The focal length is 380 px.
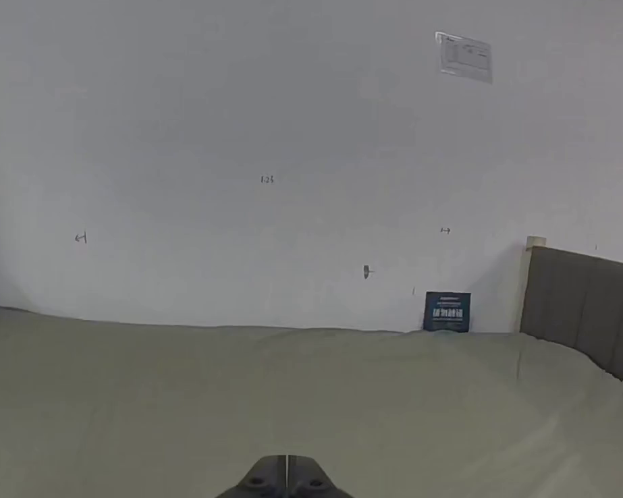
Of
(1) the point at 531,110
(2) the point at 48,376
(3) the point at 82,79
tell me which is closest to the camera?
(2) the point at 48,376

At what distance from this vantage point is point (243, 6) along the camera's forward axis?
1.140m

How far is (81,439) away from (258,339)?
59.0 cm

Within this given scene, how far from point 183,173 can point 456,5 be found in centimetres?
115.5

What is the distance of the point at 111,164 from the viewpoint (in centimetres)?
115.1

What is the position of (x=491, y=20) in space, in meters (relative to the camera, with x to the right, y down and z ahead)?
(0.680, -0.881, 1.208)

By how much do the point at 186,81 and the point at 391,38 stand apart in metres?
0.697

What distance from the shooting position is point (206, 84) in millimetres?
1157

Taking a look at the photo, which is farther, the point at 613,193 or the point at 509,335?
the point at 613,193

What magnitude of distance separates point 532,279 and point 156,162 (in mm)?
1309

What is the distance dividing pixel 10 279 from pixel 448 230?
1.600 metres

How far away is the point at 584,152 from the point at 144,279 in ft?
5.663

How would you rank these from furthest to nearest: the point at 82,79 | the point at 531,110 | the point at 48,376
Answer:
1. the point at 531,110
2. the point at 82,79
3. the point at 48,376

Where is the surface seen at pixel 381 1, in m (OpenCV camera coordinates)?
(0.252, -0.876, 1.175)

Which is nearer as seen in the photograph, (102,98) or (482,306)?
(102,98)

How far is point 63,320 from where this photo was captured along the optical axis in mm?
1046

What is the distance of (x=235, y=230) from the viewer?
1200mm

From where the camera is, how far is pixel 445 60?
121.0cm

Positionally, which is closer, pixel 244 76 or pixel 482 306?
pixel 244 76

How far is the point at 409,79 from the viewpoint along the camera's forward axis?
1.207 meters

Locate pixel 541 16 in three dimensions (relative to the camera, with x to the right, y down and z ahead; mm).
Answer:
(938, -974, 1219)

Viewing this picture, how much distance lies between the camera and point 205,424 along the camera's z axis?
56.6 centimetres

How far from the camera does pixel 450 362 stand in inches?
35.52
